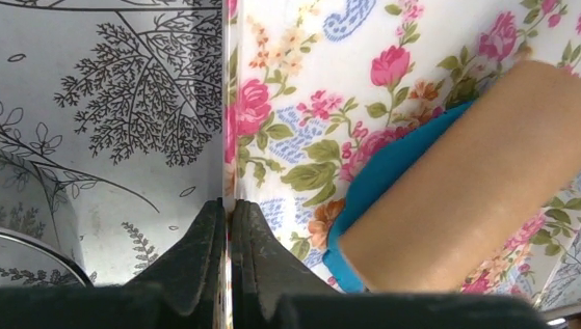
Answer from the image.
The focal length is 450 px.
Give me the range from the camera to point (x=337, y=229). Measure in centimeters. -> Depth: 18.2 centimeters.
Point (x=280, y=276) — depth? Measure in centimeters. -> 8.3 centimeters, roughly.
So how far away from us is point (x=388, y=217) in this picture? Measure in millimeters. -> Maybe 167 millimeters.
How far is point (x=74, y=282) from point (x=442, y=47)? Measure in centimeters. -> That's roughly 14.8 centimeters.
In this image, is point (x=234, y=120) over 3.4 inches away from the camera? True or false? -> true
